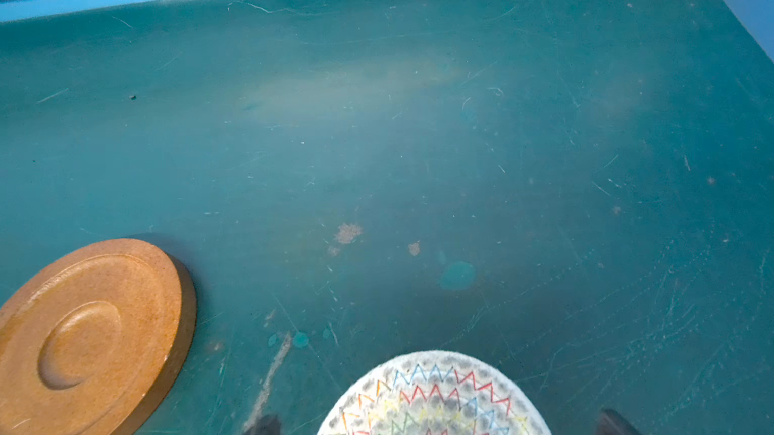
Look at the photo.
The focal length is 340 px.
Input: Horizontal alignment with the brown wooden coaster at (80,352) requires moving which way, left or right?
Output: left
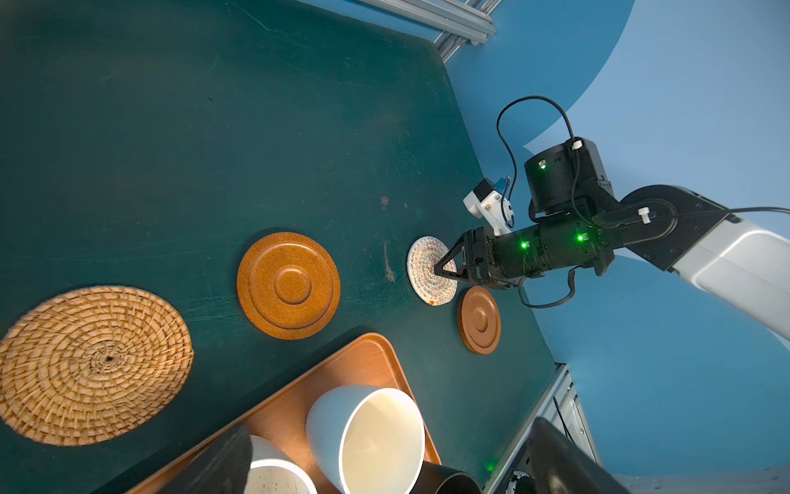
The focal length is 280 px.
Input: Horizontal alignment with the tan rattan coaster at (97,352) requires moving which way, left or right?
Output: left
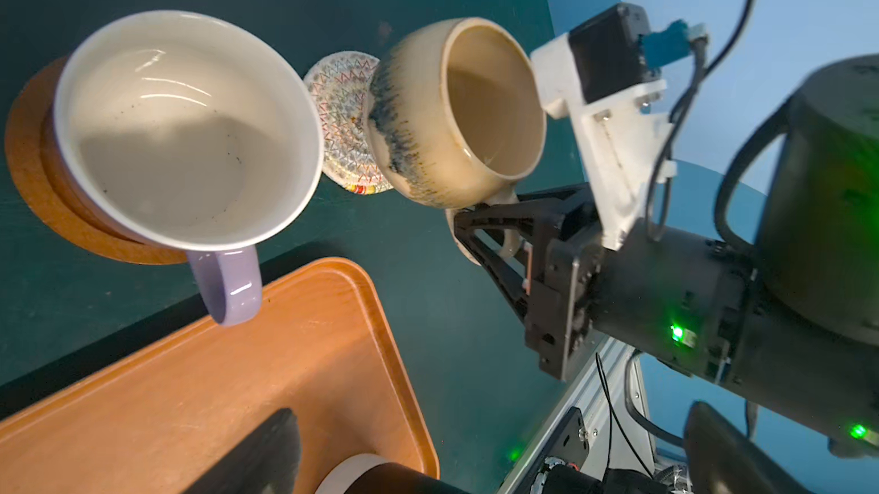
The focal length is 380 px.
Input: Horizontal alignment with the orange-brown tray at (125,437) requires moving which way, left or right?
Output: left
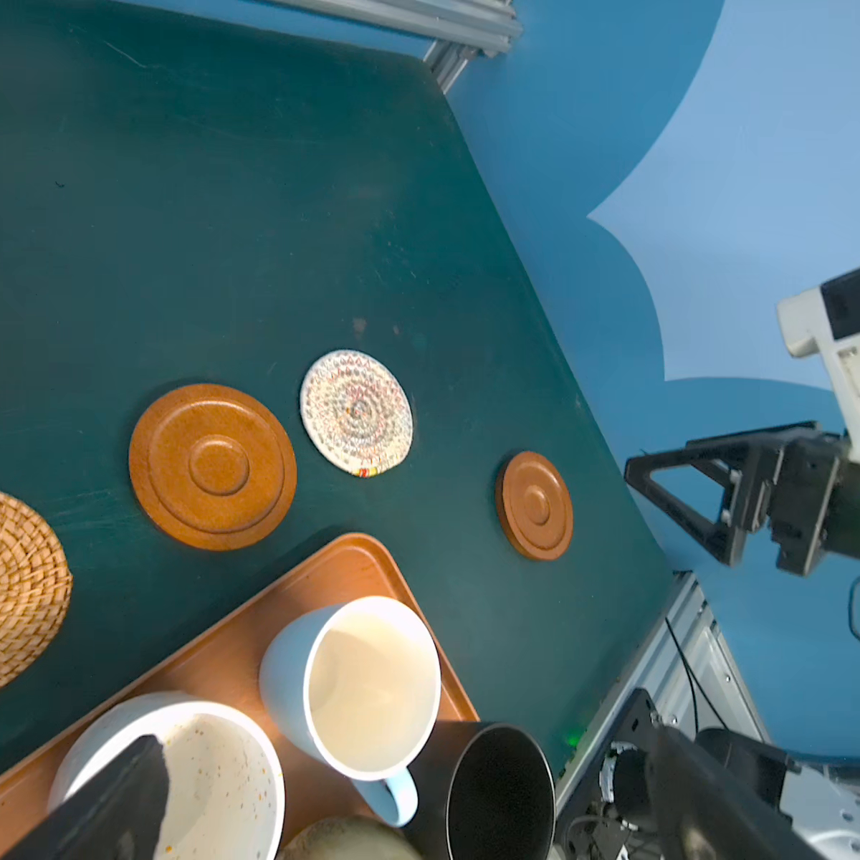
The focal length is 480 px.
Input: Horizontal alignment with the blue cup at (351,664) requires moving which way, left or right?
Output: left
